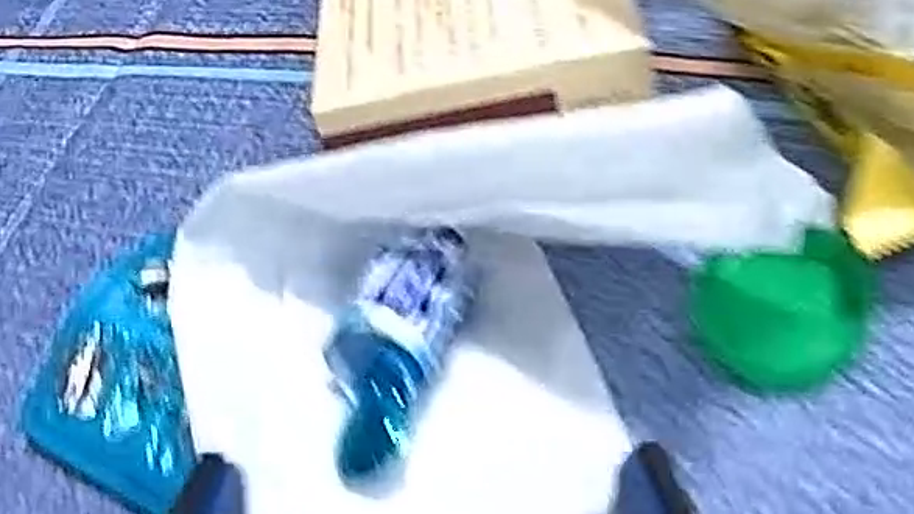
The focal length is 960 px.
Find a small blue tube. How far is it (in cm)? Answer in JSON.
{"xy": [404, 321], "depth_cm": 17.5}
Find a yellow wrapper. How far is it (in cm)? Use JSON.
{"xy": [902, 111], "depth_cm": 17.6}
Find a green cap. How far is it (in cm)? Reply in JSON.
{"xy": [777, 306], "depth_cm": 18.8}
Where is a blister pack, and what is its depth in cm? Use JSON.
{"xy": [108, 394], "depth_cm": 19.8}
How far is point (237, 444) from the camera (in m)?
0.171
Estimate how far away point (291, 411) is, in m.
0.176
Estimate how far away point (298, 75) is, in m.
0.274
